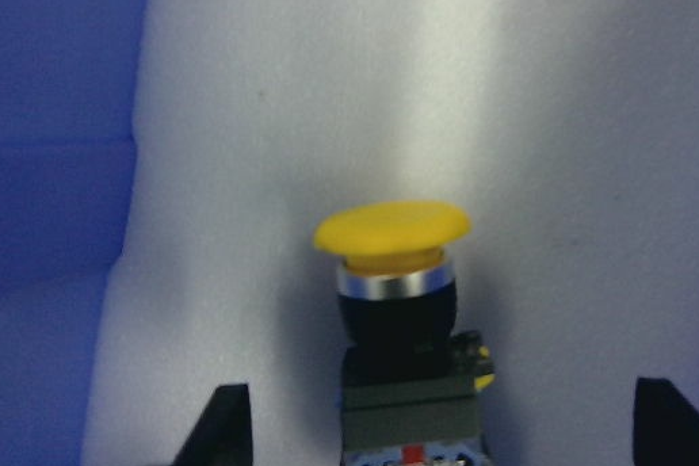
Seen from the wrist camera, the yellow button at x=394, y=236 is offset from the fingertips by 11 millimeters left.
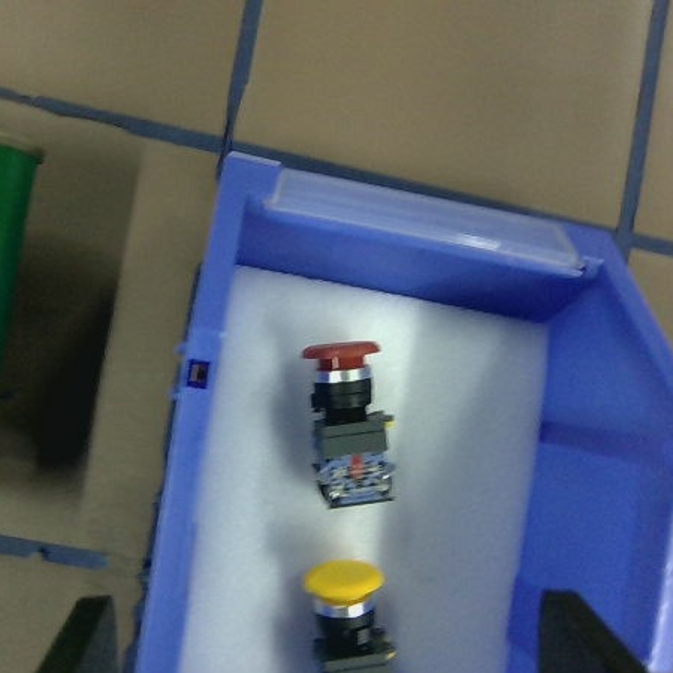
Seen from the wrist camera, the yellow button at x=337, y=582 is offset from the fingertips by 19 millimeters right.
